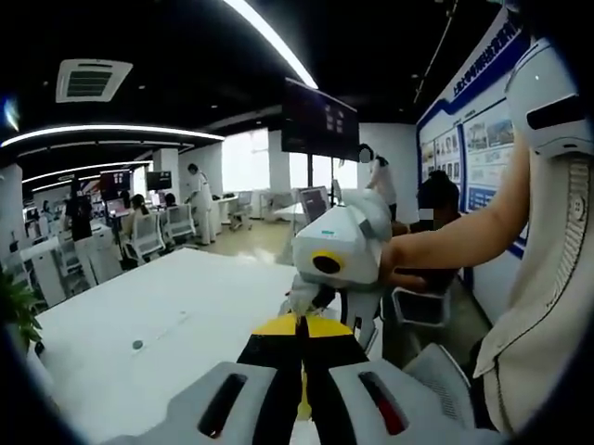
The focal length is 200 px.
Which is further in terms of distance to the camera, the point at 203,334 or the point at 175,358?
the point at 203,334

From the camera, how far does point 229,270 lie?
0.86 m

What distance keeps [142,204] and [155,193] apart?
1182 mm

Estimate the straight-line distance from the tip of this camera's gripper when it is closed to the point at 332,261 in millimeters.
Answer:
40

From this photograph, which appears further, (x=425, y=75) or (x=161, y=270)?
(x=425, y=75)

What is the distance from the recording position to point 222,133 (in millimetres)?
5022

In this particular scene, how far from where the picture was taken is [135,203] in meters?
1.91

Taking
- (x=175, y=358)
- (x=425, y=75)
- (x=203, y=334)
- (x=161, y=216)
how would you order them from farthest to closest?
(x=161, y=216) → (x=425, y=75) → (x=203, y=334) → (x=175, y=358)

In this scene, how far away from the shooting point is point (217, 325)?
482 mm

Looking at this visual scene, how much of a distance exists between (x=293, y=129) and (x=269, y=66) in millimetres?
2315

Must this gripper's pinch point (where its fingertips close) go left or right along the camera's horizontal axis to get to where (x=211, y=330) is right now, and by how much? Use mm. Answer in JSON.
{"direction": "left", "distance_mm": 253}

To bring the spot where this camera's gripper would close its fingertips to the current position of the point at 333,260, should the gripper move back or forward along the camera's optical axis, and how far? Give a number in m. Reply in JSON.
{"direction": "forward", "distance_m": 0.020}

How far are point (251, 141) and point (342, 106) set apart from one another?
4.74 metres

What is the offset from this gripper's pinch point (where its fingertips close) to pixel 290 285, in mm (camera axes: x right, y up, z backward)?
(-39, -190, -604)

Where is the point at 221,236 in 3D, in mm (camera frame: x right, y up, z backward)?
(-1697, -306, -3958)

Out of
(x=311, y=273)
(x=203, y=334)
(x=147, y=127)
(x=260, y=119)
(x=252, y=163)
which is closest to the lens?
(x=311, y=273)

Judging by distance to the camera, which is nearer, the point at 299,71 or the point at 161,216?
the point at 299,71

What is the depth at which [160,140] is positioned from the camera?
428.1 cm

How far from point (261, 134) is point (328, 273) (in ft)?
18.22

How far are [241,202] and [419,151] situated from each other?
439.5 cm

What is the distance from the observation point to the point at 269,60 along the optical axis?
197.5cm

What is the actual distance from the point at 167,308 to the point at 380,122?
16.295ft

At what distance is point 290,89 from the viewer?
0.70 m

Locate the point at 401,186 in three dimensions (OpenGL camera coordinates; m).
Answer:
(2.332, 0.829, -4.092)

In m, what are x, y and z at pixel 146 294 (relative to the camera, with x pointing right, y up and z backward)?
(-0.630, -0.293, -0.577)

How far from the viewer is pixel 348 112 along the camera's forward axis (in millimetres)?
1008

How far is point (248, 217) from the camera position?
4788mm
